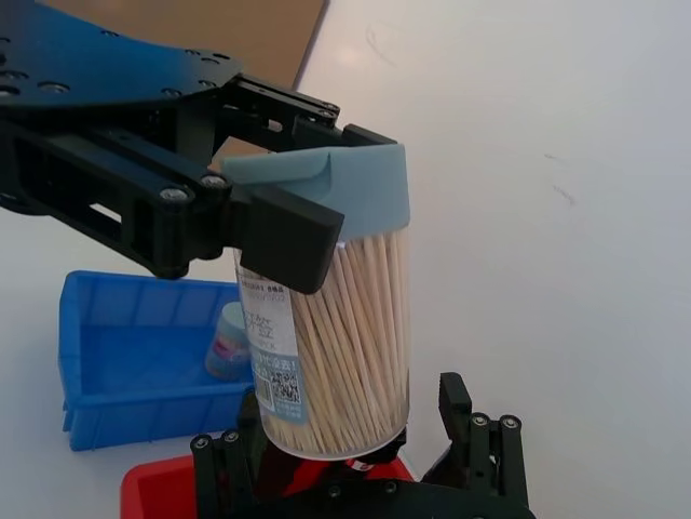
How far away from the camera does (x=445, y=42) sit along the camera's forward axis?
0.529m

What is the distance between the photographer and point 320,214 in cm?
9.9

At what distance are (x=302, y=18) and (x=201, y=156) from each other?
2.304 feet

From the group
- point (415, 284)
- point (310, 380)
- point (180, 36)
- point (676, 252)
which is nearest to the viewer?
point (310, 380)

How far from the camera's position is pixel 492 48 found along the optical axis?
474 mm

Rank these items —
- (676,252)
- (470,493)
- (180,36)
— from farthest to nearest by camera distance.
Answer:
(180,36)
(676,252)
(470,493)

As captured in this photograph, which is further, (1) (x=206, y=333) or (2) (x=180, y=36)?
(2) (x=180, y=36)

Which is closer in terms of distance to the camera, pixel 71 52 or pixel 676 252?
pixel 71 52

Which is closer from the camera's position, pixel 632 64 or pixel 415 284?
pixel 632 64

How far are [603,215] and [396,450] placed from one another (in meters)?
0.269

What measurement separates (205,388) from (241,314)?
10.8 cm

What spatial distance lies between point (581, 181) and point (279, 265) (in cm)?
37.7

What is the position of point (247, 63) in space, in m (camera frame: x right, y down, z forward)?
(-0.168, -0.345, 0.742)

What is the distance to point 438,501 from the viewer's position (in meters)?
0.095

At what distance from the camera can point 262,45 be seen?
2.413ft

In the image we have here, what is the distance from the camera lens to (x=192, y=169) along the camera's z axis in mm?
101

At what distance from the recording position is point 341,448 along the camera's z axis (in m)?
0.133

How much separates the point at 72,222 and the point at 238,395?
33.3 cm

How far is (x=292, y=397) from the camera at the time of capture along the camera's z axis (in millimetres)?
127

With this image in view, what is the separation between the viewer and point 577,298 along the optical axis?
1.251ft

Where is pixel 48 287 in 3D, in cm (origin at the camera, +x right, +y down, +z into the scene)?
(-35.0, 3.2, 50.0)

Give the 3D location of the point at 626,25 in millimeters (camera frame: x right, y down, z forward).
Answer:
(247, -204, 367)

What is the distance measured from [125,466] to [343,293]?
0.360 meters
